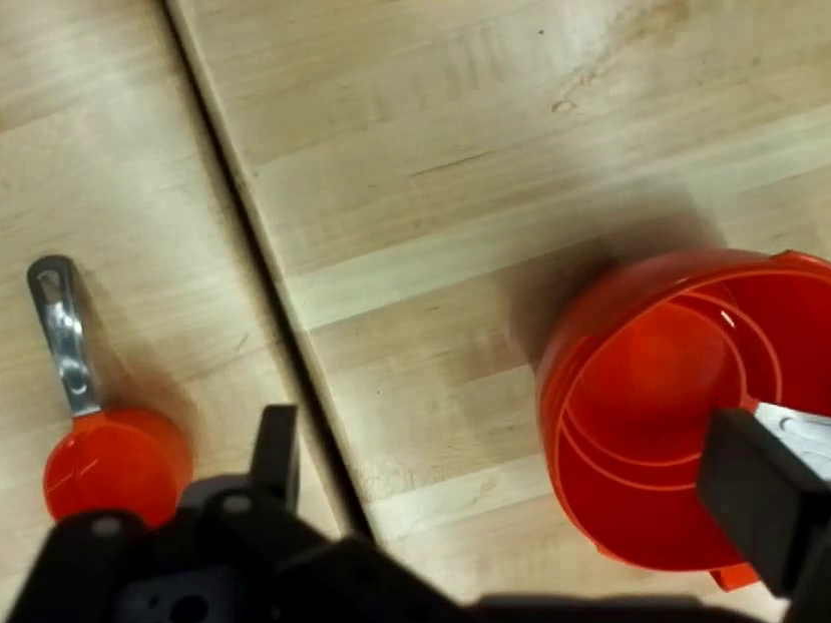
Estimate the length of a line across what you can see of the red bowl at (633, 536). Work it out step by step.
Actual size: about 13.6 cm
Edges: (582, 532), (822, 260)
Apparent size = sqrt((822 - 582)^2 + (532 - 260)^2) = 363 px
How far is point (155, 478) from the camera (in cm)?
33.7
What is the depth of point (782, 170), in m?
0.326
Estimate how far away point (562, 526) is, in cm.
40.0
